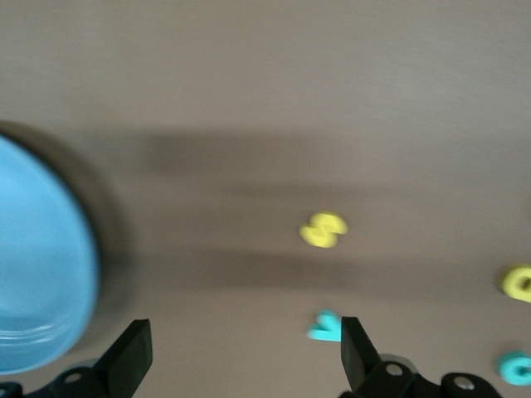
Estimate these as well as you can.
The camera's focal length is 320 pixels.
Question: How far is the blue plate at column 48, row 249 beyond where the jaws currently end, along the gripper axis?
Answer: 7.5 cm

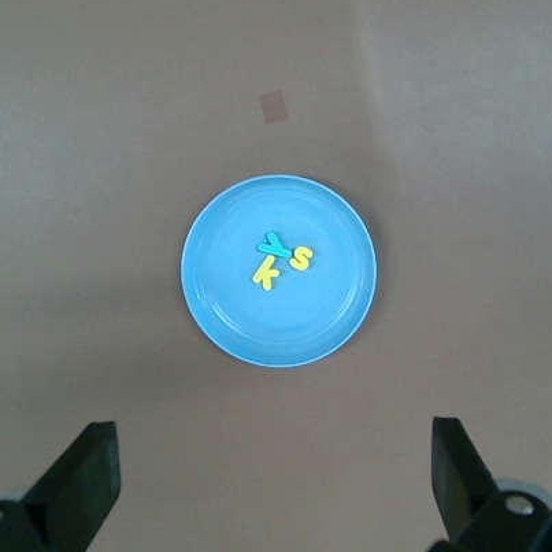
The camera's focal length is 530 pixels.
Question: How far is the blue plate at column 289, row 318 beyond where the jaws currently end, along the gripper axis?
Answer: 39.1 cm

